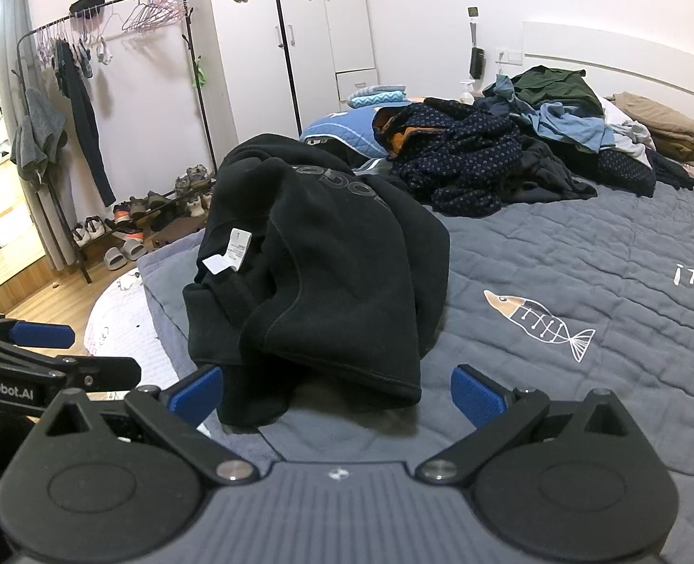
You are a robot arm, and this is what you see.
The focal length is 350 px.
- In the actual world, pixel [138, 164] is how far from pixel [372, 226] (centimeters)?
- The real-world distance between pixel [138, 164] and pixel [372, 226] is approximately 208.1 centimeters.
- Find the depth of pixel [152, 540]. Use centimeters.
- Pixel [152, 540] is at a depth of 3.5 centimeters.
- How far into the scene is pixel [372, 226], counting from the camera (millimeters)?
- Relative to the camera, pixel [372, 226] sits at a depth of 297 millimeters.
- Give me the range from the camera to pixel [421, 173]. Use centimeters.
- The camera is separated from pixel [421, 173] by 57.9 centimeters.
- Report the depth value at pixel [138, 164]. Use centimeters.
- Seen from the camera, pixel [138, 164] lies at a depth of 178.4 centimeters.
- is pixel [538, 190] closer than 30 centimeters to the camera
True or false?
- False.
